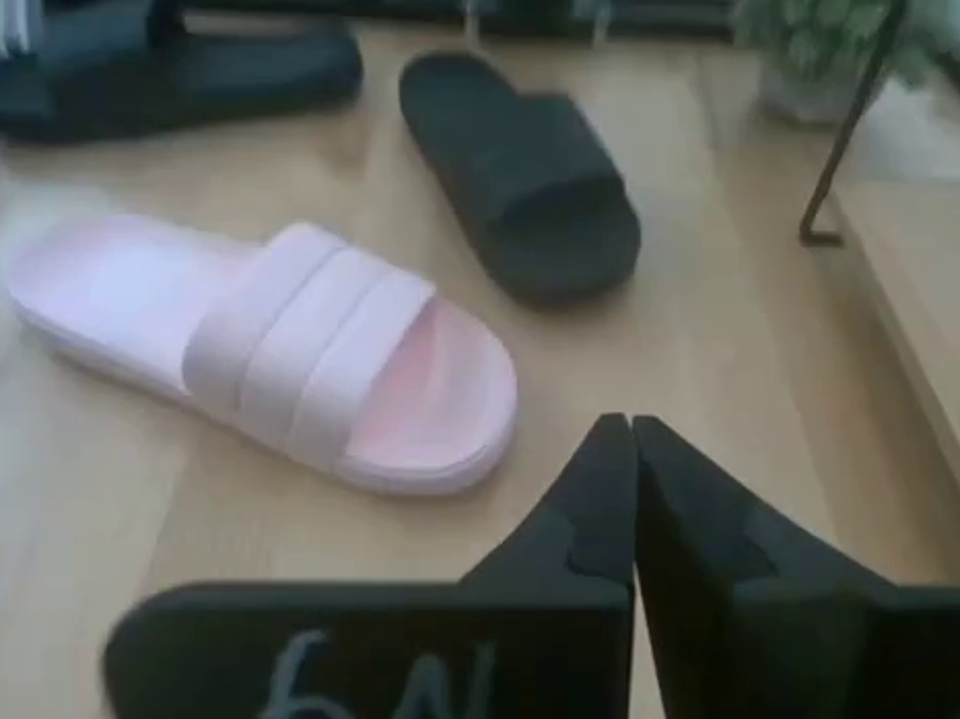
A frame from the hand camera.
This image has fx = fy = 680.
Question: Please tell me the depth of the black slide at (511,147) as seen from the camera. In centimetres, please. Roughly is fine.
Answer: 36 centimetres.

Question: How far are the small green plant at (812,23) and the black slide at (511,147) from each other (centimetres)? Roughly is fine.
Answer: 22 centimetres.

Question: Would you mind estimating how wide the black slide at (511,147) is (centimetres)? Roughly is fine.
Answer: 9 centimetres.

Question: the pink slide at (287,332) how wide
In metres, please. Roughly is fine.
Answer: 0.09 metres.

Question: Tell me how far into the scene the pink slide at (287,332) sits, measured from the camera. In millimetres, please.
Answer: 262 millimetres.

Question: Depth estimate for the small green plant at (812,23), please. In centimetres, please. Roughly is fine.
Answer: 42 centimetres.

